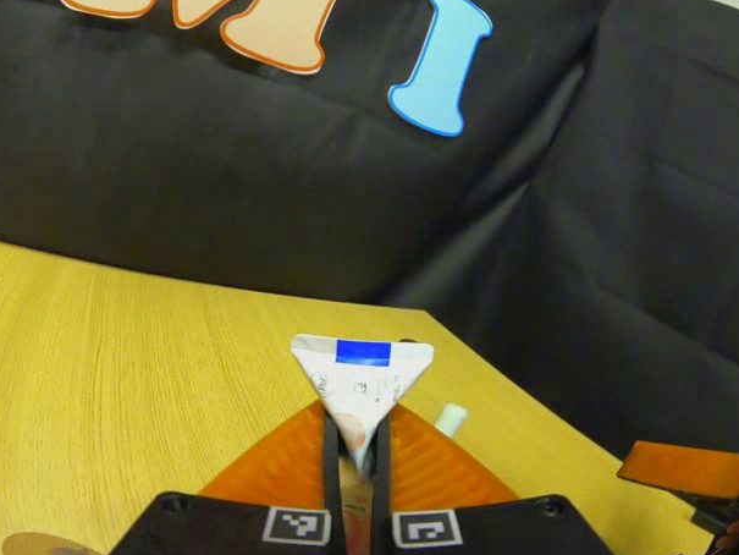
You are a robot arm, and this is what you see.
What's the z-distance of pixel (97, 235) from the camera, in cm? ~39.0 cm
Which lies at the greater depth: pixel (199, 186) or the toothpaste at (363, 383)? Pixel (199, 186)
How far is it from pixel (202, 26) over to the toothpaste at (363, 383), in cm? ~44.9 cm
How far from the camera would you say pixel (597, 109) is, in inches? ~25.7 in
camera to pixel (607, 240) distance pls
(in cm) ~64.8 cm
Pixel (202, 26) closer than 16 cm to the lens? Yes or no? No
